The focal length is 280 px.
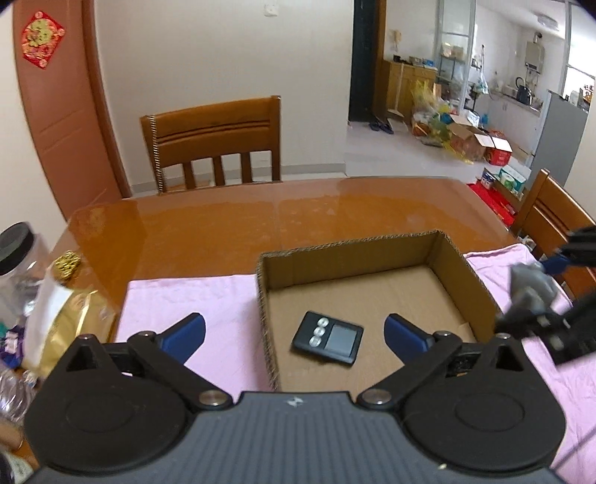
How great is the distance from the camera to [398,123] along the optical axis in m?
3.230

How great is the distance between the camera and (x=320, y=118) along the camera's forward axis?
1866 mm

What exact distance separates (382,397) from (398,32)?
4.248 m

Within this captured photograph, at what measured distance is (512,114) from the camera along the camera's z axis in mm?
2902

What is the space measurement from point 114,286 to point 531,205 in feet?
2.766

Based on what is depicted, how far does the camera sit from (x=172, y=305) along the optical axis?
333mm

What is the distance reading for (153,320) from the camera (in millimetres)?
315

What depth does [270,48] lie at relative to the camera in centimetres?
144.9

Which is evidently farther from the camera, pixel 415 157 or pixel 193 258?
pixel 415 157

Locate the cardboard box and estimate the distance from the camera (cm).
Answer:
[372, 247], 33.3 cm

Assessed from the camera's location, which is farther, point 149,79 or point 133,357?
point 149,79

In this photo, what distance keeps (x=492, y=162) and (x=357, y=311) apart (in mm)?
3343

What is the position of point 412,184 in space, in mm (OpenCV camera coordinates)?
(264, -149, 575)

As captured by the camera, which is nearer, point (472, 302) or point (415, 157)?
point (472, 302)

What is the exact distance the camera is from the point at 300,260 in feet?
1.053

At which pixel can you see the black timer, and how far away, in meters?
[328, 338], 0.279 meters

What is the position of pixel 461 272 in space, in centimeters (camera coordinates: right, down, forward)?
(21.0, 2.8, 30.4)

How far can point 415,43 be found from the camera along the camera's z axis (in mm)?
2807

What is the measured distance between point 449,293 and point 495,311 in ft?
0.299
